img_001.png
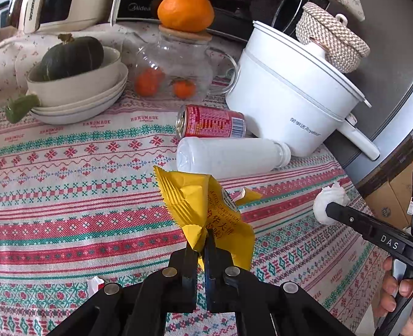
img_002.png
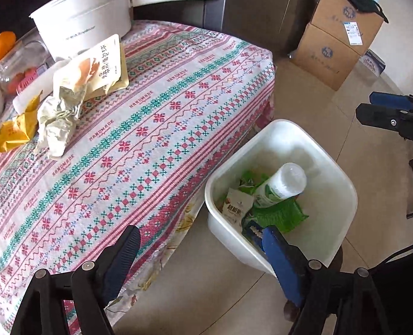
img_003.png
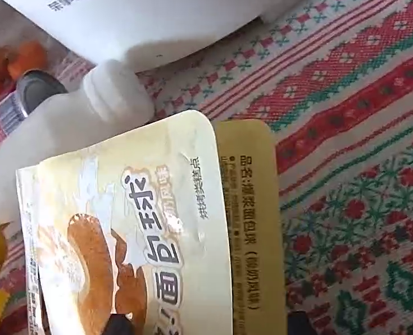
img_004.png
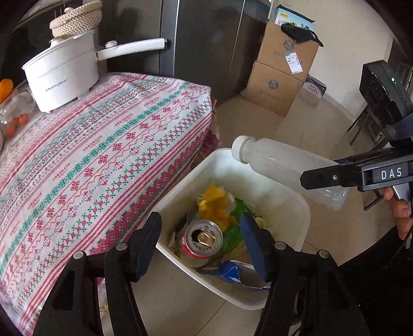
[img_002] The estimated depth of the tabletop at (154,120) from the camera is 23.0 cm.
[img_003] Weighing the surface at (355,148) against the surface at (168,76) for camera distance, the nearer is the surface at (355,148).
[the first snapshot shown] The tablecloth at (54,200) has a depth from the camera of 14.7 cm.
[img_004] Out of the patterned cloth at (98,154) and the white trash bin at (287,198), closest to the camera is the patterned cloth.
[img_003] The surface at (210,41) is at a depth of 20.5 cm.
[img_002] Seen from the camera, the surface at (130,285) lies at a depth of 18.4 cm.
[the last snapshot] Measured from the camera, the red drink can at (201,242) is 26.6 cm away.
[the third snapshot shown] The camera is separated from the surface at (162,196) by 8.7 cm.
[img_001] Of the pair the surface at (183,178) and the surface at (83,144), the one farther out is the surface at (83,144).
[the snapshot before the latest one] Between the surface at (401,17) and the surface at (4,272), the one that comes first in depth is the surface at (401,17).
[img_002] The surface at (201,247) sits 45.9 cm from the camera.
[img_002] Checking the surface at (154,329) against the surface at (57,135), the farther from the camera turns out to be the surface at (154,329).
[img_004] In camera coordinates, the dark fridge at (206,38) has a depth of 43.1 cm.
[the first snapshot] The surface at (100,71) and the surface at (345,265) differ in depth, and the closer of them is the surface at (100,71).
